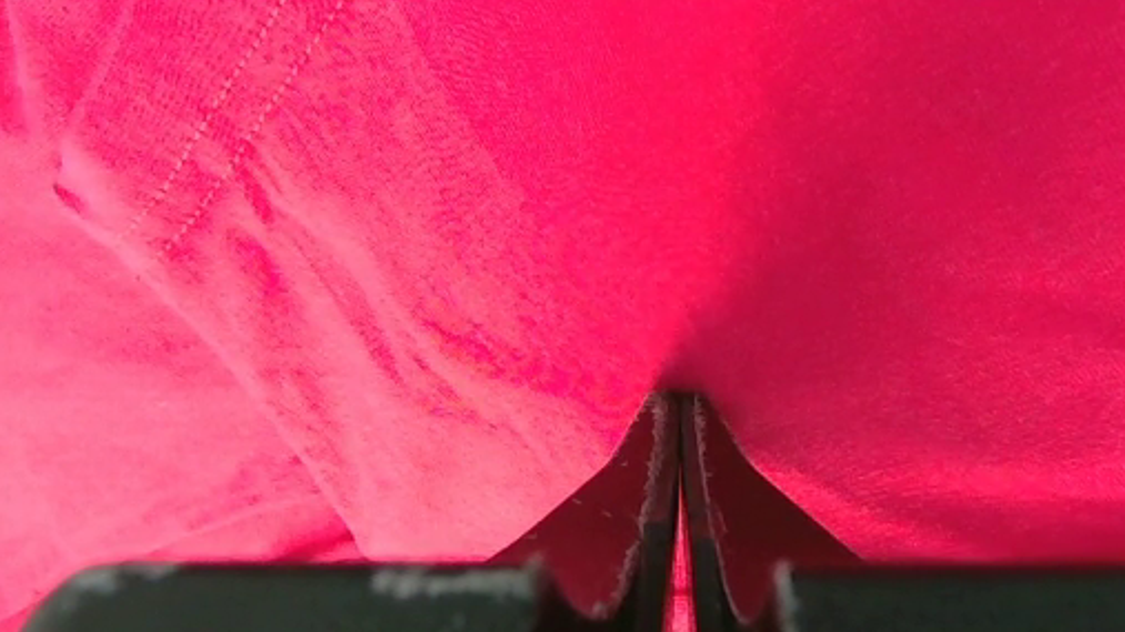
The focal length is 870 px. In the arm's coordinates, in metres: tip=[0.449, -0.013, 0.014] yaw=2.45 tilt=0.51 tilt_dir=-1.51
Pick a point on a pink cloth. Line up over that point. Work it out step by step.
Pink cloth: pixel (917, 111)
Spot straight below the gripper: (677, 413)
Error right in the picture ≈ 0.034 m
Error up in the picture ≈ 0.056 m
Picture right, in the arm's axes = (cos(yaw), sin(yaw)) = (cos(2.45), sin(2.45)) = (-0.770, 0.638)
Picture up, in the arm's axes = (-sin(yaw), cos(yaw)) = (-0.638, -0.770)
Move = error right × picture right + error up × picture up = 0.034 × (-0.770, 0.638) + 0.056 × (-0.638, -0.770) = (-0.062, -0.021) m
Target = tip + move = (0.449, -0.013) + (-0.062, -0.021) = (0.387, -0.034) m
Length of the move = √((-0.062)² + (-0.021)²) = 0.065 m
Already lined up (within 0.02 m)? 0.065 ≥ 0.02, so no
